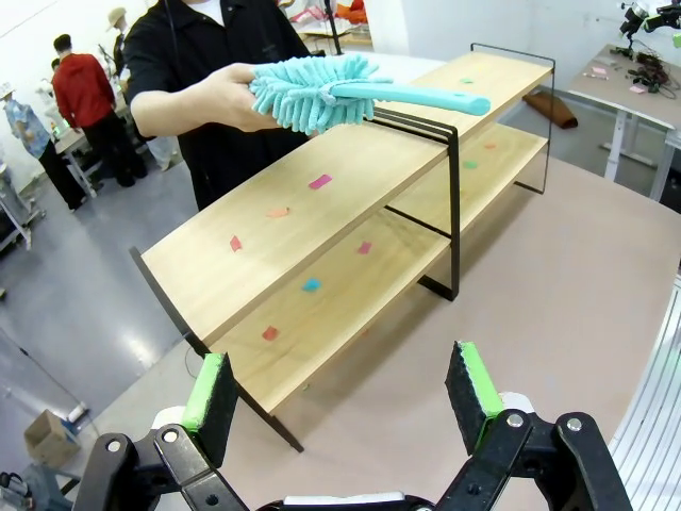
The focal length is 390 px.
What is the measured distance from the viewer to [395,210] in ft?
2.298

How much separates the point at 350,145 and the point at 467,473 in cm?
50.2

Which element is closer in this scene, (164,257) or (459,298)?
(164,257)

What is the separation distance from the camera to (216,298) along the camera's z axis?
37.8 centimetres

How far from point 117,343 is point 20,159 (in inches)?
140.43

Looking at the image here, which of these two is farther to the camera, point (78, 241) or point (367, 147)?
point (78, 241)

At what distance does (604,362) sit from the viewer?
56.0 cm

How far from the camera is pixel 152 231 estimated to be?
107.83 inches

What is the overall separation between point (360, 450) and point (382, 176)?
0.417 metres

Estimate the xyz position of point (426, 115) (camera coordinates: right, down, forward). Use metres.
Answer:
(0.130, -0.227, 0.565)

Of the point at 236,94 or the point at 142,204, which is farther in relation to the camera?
the point at 142,204

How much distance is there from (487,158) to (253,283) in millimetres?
598

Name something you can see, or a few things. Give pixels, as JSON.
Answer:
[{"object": "duster", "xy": [318, 91]}]

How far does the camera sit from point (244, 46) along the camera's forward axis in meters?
0.688

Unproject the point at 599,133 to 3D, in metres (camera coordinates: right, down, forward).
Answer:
(2.031, -1.011, 2.473)

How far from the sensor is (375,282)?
0.587 m

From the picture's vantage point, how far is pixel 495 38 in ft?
8.643

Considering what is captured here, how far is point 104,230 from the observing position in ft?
9.658
